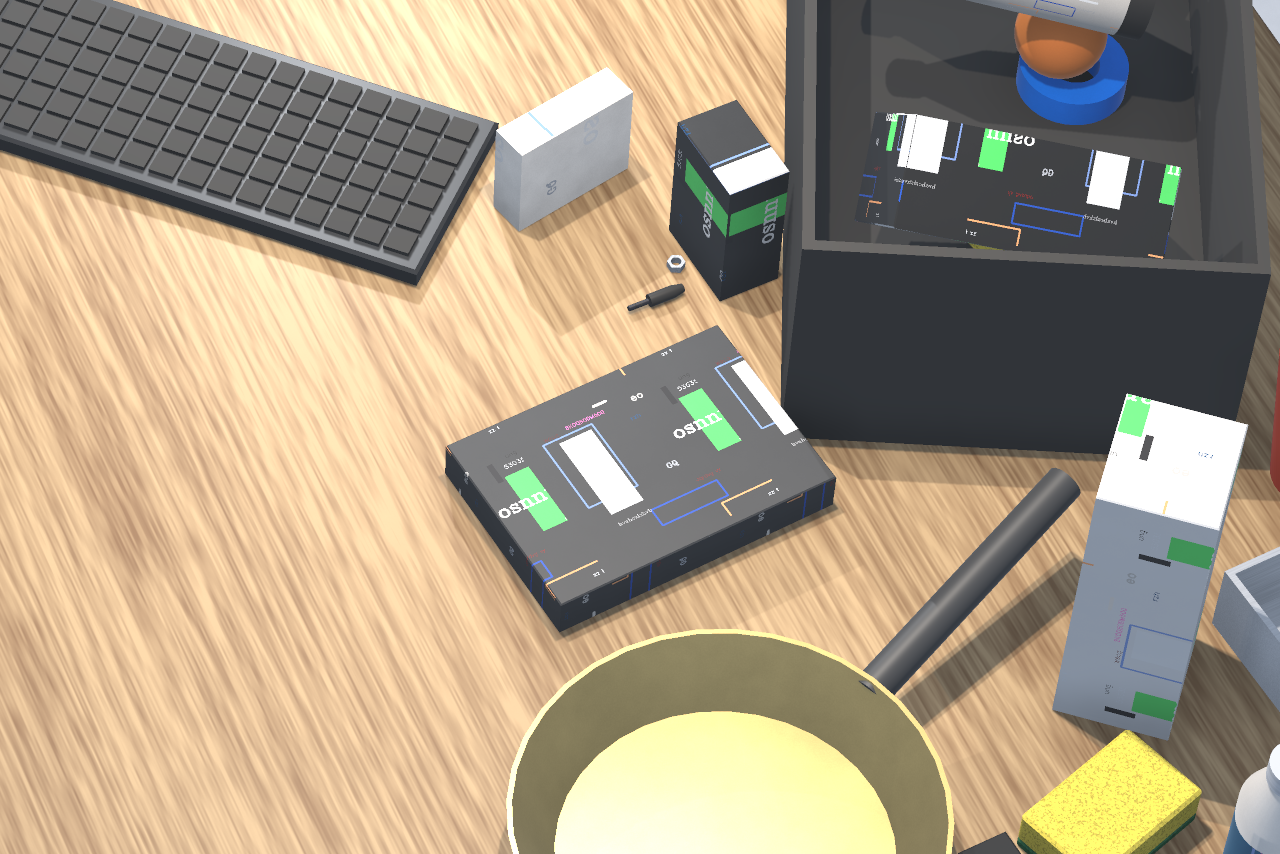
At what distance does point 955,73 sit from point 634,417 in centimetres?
35.8

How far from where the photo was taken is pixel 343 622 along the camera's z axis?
8.546 feet

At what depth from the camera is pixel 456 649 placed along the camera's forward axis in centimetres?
259.7

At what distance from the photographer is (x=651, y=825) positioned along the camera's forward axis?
8.291ft

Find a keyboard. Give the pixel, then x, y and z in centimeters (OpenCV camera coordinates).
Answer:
[235, 132], at (-24.4, -17.8, 280.5)

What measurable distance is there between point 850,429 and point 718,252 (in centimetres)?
13.5

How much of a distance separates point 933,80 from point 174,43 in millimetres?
467

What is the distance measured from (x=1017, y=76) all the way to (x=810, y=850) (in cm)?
58.2

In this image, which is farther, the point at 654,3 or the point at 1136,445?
the point at 654,3

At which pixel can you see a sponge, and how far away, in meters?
(1113, 805), 2.520 meters

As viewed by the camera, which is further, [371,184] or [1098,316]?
[371,184]

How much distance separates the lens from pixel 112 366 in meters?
2.709

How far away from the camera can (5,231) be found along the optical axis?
2.767m

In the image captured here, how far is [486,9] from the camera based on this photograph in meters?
2.896

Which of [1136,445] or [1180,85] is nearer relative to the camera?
[1136,445]

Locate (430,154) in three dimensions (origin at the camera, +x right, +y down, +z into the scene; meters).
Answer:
(-0.126, -0.164, 2.802)

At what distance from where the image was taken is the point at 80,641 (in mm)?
2589

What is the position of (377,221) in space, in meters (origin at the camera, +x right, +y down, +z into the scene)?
(-0.156, -0.122, 2.764)

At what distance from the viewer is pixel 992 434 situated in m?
2.692
